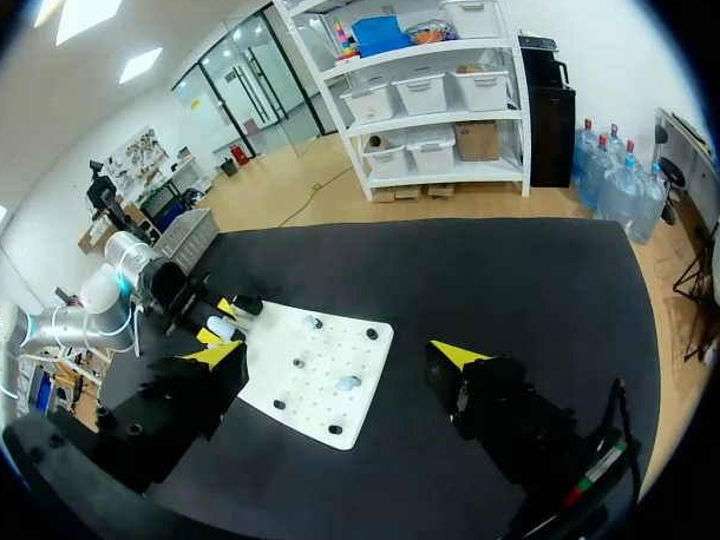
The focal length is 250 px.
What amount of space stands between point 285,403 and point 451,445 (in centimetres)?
19.7

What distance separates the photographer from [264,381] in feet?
0.97

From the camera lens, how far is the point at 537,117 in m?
0.96

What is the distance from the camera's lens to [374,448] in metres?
0.21

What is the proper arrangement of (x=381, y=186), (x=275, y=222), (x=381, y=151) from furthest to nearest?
(x=275, y=222) → (x=381, y=186) → (x=381, y=151)

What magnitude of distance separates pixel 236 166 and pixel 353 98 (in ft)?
11.98

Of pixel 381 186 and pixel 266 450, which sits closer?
pixel 266 450

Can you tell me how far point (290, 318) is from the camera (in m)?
0.35

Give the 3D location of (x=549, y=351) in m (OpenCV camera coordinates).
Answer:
(0.209, 0.092, 0.205)

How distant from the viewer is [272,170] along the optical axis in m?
3.10

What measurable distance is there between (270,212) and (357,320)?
7.286 feet

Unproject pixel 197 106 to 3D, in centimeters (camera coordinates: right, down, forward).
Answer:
(-294.7, -298.9, 311.4)

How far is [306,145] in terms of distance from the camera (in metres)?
3.30

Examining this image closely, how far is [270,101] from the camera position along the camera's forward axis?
2.52 m

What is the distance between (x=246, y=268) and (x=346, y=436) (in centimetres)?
39.2

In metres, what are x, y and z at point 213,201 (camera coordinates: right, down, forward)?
(-2.269, -1.058, 3.286)

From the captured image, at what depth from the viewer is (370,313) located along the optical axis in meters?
0.32

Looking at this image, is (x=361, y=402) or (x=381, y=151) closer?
(x=361, y=402)

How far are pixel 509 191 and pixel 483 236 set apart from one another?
143.5 cm

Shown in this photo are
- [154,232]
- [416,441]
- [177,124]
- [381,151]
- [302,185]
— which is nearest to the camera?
[416,441]

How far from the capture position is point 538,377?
194 millimetres

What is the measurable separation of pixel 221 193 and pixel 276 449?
3.98 metres

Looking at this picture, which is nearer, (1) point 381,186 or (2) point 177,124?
(1) point 381,186
